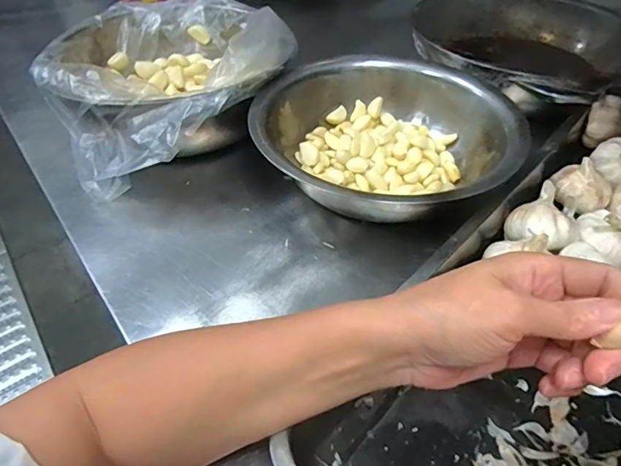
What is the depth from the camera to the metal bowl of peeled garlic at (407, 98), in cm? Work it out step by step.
Edge pixels: (251, 139), (530, 139)
Actual span parallel to the image plane ≈ 30.8 cm
Span in the image = 530 - 251 = 279 px
Focal length ≈ 460 px
Depth = focal length * actual span / span in the image = 460 * 30.8 / 279 = 50.8 cm
